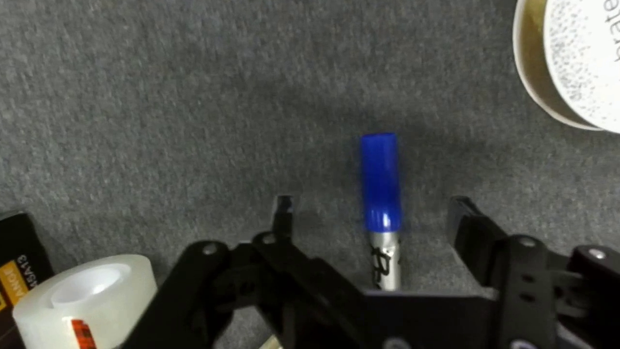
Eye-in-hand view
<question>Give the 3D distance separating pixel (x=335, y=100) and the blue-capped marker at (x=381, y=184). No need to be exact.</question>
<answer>Just about 45mm.</answer>
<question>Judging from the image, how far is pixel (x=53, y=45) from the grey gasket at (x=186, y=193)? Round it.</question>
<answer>I can't spot any grey gasket.</answer>
